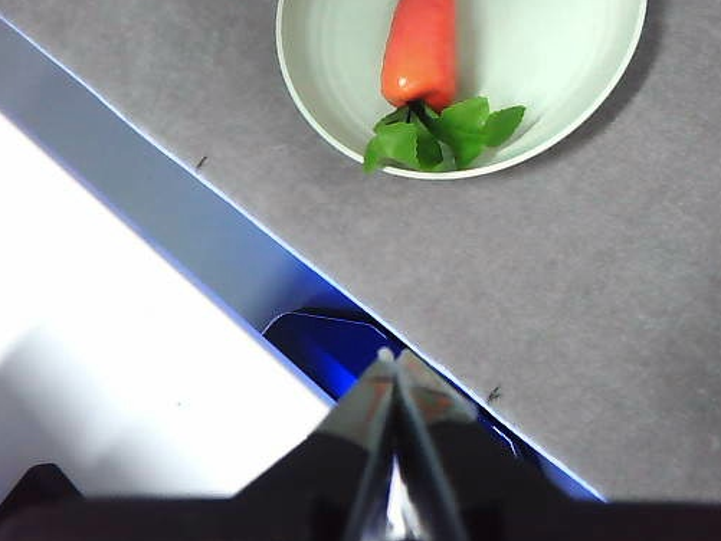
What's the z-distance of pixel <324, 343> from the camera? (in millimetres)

About 987mm

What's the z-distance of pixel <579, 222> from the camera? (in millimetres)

About 329mm

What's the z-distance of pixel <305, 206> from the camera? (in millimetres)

About 374mm

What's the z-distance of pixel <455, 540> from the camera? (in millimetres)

About 77mm

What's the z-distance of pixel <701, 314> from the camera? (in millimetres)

About 304mm

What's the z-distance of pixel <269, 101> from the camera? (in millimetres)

About 392mm

